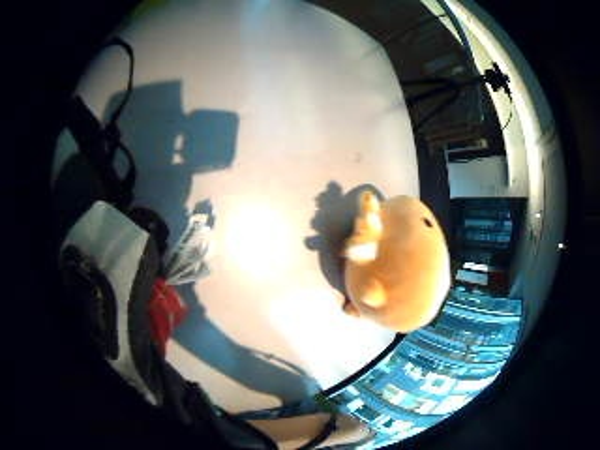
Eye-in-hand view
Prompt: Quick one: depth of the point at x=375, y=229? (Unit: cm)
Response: 8.1 cm

